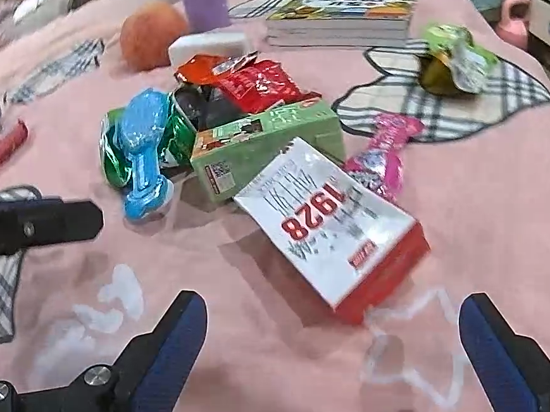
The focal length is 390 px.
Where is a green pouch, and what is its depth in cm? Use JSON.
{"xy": [455, 56], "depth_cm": 28.8}
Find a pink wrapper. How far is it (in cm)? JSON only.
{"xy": [385, 150], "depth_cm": 23.7}
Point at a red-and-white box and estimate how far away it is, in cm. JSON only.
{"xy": [335, 226], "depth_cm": 16.4}
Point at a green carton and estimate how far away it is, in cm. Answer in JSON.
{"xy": [268, 147], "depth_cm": 20.9}
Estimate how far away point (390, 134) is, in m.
0.253
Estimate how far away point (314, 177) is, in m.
0.183
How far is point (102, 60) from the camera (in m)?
0.484
